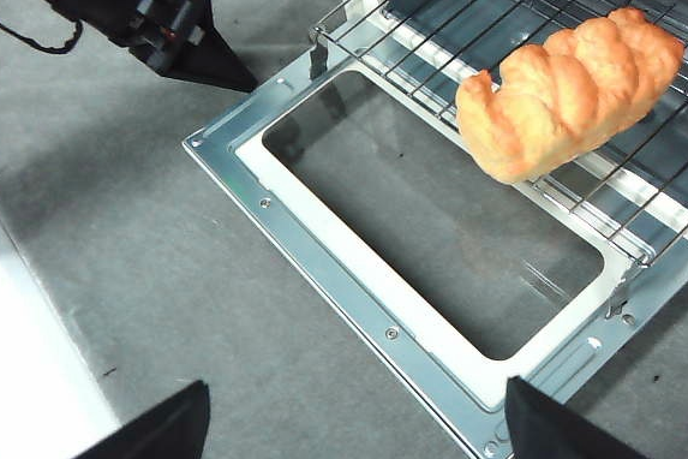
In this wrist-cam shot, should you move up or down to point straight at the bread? up
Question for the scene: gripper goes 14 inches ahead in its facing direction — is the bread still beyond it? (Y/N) N
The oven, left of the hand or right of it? right
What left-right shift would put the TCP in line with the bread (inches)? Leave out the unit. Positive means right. 3.9
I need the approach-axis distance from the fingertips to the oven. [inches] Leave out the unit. 8.4
